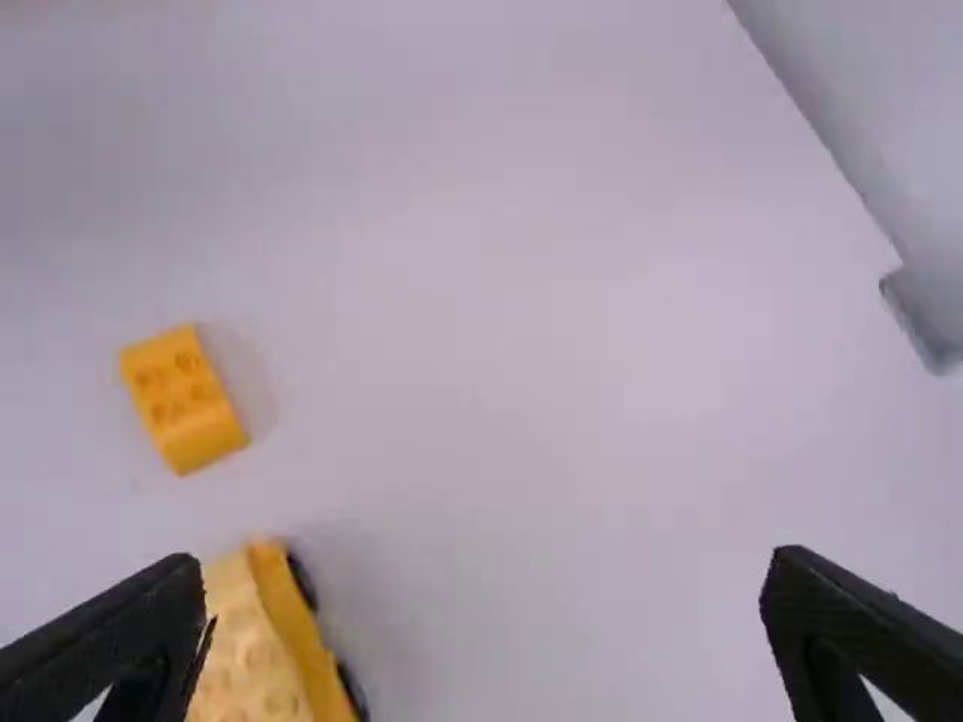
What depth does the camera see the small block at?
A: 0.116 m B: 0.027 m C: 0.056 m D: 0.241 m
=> D
